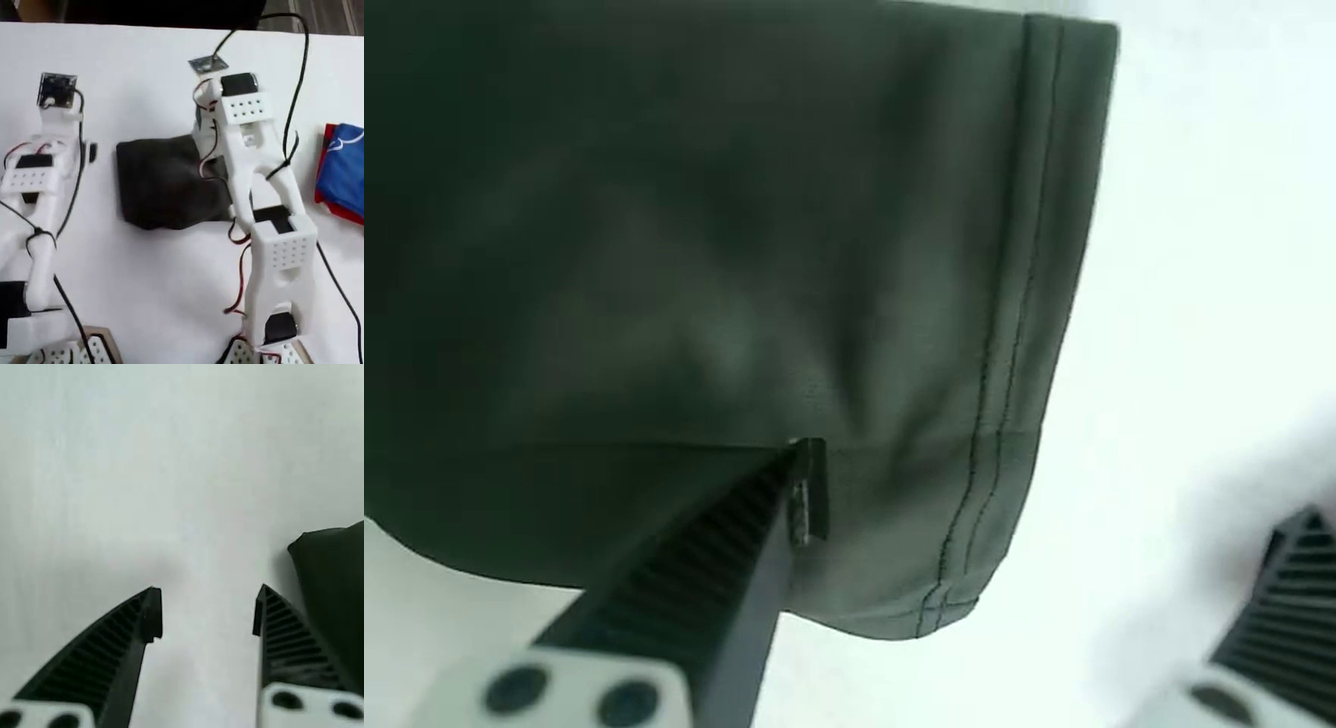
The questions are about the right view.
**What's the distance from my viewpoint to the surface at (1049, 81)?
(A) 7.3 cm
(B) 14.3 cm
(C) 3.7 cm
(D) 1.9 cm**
B

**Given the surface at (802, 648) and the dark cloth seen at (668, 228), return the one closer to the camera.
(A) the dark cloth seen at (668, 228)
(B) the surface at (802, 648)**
A

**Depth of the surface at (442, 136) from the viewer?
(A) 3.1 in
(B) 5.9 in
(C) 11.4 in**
B

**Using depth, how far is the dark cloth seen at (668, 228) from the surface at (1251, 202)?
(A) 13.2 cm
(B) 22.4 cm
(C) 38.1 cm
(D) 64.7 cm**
A

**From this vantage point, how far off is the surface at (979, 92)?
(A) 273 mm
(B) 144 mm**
B

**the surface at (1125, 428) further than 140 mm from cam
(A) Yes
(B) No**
A

